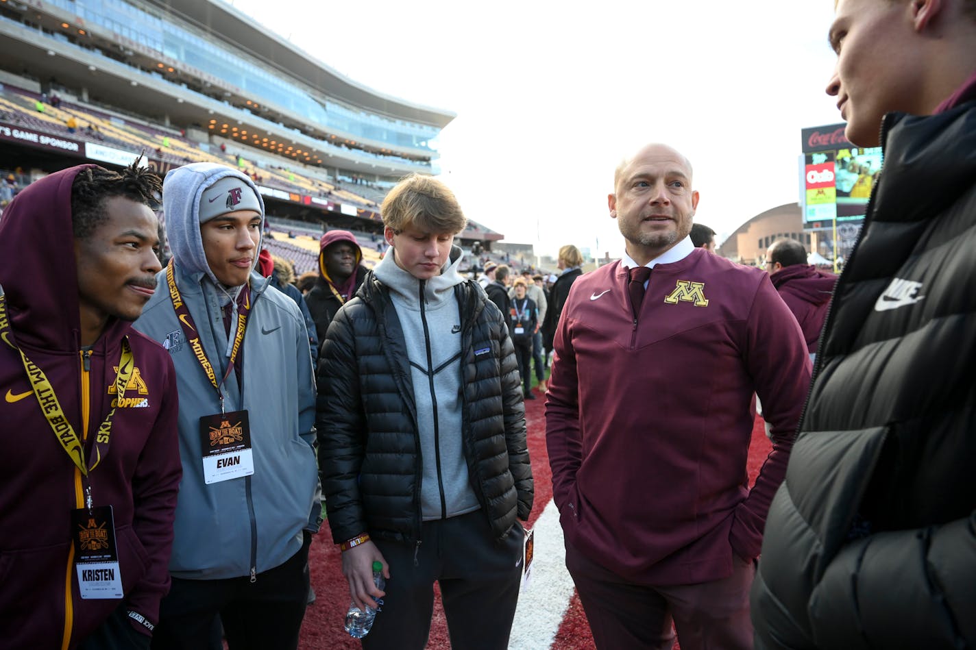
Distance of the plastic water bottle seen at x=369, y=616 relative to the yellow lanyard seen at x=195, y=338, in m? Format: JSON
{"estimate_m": 0.671}
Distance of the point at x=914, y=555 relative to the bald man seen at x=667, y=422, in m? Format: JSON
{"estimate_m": 0.633}
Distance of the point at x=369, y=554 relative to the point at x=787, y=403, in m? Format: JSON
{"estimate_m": 0.883}
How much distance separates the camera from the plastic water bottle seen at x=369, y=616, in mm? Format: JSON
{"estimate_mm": 1327}
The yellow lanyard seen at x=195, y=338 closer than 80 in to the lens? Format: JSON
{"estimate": true}
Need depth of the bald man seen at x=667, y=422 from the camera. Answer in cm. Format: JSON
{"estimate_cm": 124.9}
